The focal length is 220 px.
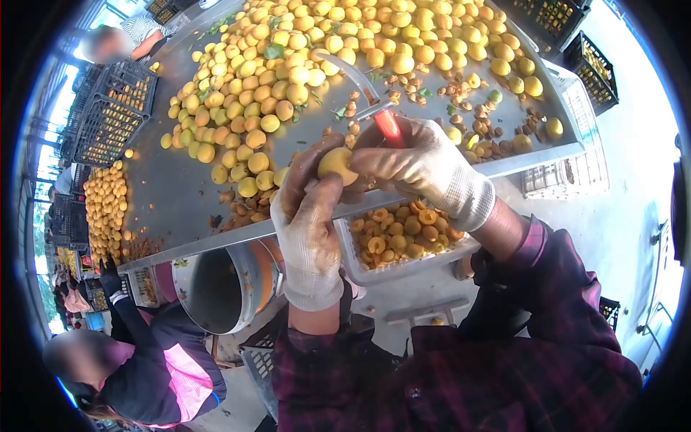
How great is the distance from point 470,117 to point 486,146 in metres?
0.074

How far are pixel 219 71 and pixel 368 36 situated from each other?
1.294 ft

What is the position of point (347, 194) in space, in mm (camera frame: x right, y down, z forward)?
(-6, -19, 238)

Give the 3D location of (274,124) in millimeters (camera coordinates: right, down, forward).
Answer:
(-160, -178, 403)

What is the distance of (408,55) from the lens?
360 mm

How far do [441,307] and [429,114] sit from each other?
0.665 meters

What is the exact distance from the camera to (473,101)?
370 mm

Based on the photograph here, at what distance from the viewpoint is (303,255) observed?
173 mm

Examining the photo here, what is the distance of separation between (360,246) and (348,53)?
522mm

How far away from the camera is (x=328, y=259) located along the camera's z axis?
0.616 feet

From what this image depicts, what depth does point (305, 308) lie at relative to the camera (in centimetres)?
18.8

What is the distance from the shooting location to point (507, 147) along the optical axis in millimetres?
330

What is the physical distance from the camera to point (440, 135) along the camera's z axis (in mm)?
185

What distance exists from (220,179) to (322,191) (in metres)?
0.355

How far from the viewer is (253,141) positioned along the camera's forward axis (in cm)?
39.5

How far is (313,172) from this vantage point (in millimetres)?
213

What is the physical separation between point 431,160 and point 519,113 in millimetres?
386

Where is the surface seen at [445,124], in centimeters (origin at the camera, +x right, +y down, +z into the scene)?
(17.5, -16.7, 36.9)
